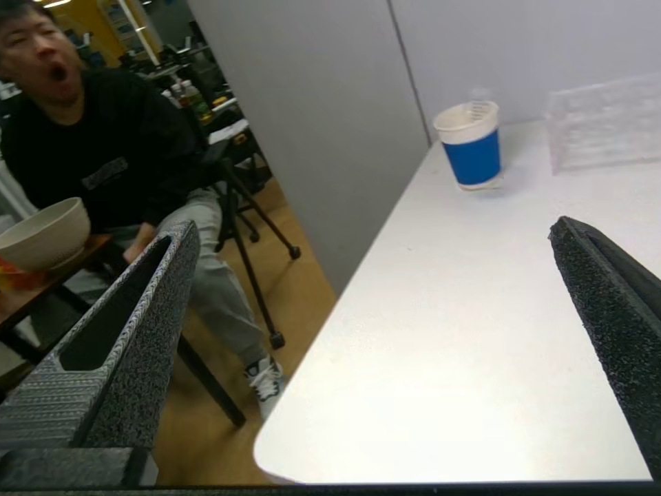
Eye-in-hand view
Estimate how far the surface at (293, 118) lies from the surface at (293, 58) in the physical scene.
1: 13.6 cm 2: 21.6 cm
1: 13.6 cm
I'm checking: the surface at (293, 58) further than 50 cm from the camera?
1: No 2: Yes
2: Yes
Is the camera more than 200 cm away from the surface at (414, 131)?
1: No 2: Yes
1: No
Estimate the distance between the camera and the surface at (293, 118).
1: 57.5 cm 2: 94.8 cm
2: 94.8 cm
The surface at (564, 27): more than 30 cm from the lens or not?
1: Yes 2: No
1: Yes
